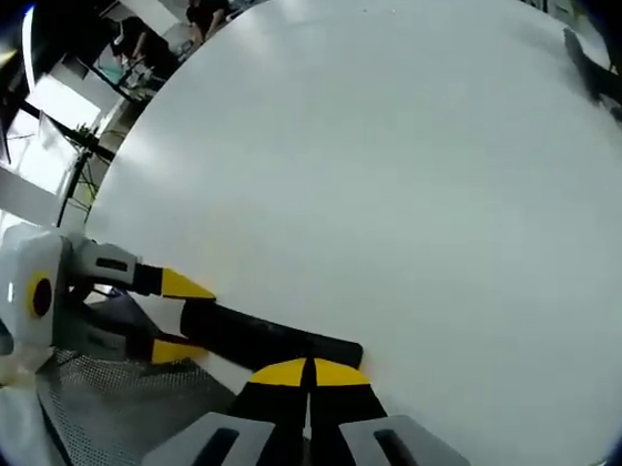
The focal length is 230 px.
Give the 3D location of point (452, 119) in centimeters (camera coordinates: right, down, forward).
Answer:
(12.0, -9.8, 15.5)

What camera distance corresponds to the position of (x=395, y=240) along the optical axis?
14.4cm

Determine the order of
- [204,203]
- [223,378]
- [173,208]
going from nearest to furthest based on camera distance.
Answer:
[223,378] → [204,203] → [173,208]

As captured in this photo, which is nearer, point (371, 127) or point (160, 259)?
point (371, 127)

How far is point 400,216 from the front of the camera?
147 millimetres

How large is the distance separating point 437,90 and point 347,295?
20.5 centimetres

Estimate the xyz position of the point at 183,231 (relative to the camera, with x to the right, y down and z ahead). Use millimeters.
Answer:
(-136, -3, 224)

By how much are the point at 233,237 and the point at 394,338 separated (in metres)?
0.148

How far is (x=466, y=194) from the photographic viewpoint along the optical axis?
134 mm

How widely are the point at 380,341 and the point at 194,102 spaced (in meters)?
0.460

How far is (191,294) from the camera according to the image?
0.505 feet

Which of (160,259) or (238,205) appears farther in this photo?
(160,259)

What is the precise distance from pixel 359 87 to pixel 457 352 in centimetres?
24.3

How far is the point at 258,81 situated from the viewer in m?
0.280

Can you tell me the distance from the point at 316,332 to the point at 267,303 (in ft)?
0.138

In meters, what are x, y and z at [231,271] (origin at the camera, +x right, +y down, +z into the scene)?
(-0.065, 0.031, 0.182)

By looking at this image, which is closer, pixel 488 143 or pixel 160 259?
pixel 488 143

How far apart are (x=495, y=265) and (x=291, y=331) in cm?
13.6

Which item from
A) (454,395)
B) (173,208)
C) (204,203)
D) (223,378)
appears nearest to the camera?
(454,395)

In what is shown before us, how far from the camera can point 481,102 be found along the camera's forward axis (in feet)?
0.489

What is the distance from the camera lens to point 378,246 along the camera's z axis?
0.146 meters

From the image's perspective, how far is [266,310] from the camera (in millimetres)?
159

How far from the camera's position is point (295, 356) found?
12.6 cm
